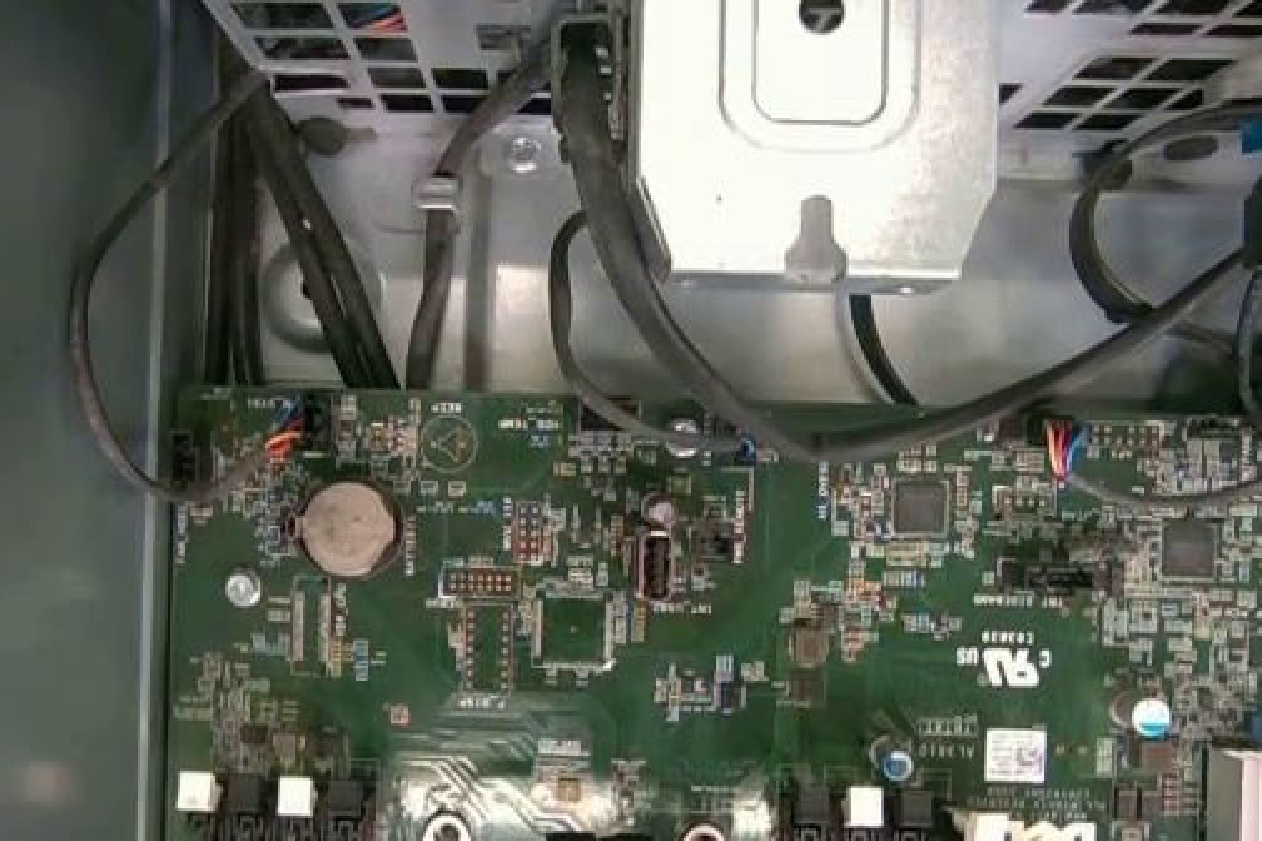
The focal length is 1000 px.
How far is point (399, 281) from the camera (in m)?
0.23
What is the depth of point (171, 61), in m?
0.21
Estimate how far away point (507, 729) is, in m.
0.21
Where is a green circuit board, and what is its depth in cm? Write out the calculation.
Pixel: (609, 632)
Endpoints: (169, 701), (1204, 751)
Size in the image = sqrt((1204 - 169)^2 + (751 - 701)^2) = 1036 px
True size: about 22.5 cm
Depth = focal length * true size / size in the image = 1000 * 22.5 / 1036 = 21.7 cm
